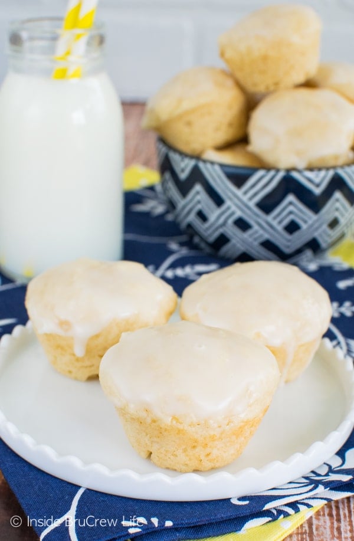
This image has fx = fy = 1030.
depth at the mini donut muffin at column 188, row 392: 32.1 cm.
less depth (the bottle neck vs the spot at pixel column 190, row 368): The spot at pixel column 190, row 368.
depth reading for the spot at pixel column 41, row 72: 43.5 cm.
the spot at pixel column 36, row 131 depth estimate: 43.7 cm.
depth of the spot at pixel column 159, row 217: 55.7 cm.
